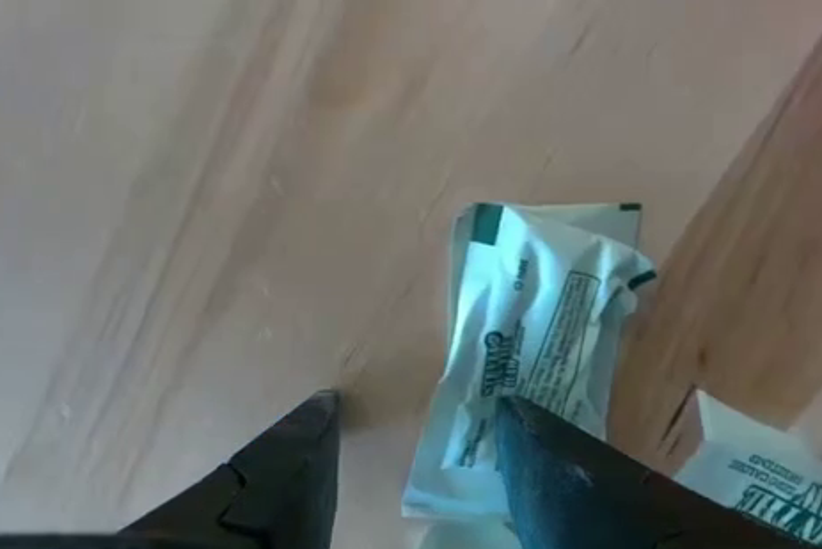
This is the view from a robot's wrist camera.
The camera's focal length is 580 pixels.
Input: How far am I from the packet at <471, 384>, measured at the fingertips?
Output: 0.017 m away.
